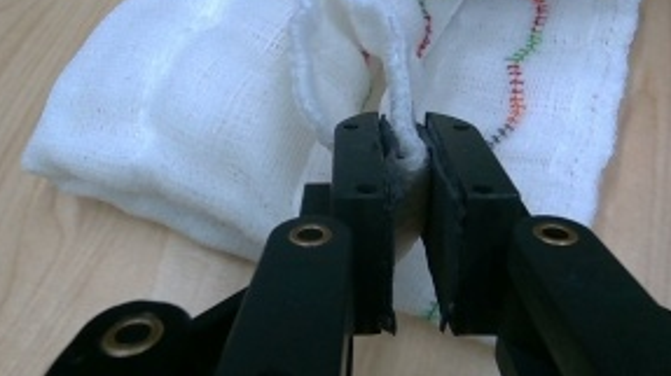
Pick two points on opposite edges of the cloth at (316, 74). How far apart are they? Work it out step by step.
Real size ≈ 16.2 cm
Edges: (64, 74), (625, 74)
Size in the image = 625 - 64 = 561 px
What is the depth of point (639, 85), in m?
0.157
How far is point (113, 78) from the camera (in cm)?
13.2
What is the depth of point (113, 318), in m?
0.062
